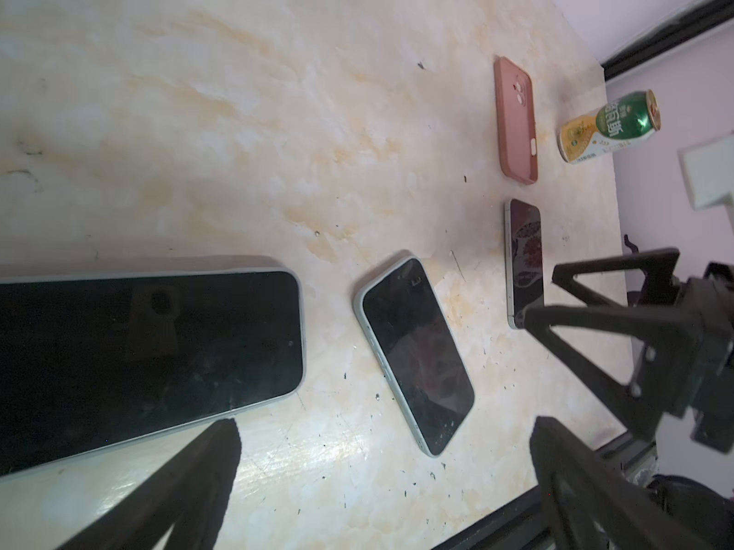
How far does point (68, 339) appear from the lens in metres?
0.140

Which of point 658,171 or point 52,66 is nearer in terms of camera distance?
point 52,66

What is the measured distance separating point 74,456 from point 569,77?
2.453 feet

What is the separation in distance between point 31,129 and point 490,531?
1.401ft

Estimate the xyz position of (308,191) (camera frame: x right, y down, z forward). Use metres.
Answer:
(-0.041, -0.057, 0.221)

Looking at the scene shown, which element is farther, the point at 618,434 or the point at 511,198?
the point at 618,434

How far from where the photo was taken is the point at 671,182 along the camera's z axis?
61.3cm

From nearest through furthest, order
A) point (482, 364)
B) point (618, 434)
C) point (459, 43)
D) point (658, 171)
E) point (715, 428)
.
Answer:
1. point (715, 428)
2. point (482, 364)
3. point (459, 43)
4. point (618, 434)
5. point (658, 171)

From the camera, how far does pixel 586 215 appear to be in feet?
1.682

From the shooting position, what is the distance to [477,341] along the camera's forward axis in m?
0.315

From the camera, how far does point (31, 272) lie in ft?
0.470

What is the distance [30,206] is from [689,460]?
93.5cm

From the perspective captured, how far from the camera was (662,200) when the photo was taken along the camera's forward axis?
623 mm

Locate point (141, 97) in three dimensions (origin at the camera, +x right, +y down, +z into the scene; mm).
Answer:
(-122, -91, 170)

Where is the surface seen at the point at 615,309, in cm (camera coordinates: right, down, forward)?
(13.3, 1.7, 15.9)

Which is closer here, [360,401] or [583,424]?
[360,401]

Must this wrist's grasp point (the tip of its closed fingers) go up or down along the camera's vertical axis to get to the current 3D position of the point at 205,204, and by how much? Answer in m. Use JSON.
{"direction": "up", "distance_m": 0.086}

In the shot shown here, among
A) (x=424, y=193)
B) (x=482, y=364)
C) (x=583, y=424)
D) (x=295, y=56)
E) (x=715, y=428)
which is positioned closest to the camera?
(x=715, y=428)

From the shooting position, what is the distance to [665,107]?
2.061 feet

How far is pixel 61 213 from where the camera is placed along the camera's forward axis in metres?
0.150

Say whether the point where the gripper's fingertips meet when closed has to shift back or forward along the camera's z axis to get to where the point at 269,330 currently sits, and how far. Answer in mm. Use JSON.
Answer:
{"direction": "forward", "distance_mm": 90}

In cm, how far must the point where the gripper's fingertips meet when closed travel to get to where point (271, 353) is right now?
10.8

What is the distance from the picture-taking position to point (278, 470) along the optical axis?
0.643 ft

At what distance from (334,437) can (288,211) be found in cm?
14.9

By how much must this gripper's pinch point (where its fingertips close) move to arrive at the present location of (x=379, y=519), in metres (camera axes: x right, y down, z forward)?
(0.005, 0.122, 0.136)

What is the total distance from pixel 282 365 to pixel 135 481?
0.265 feet

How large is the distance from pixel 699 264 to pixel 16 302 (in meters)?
0.907
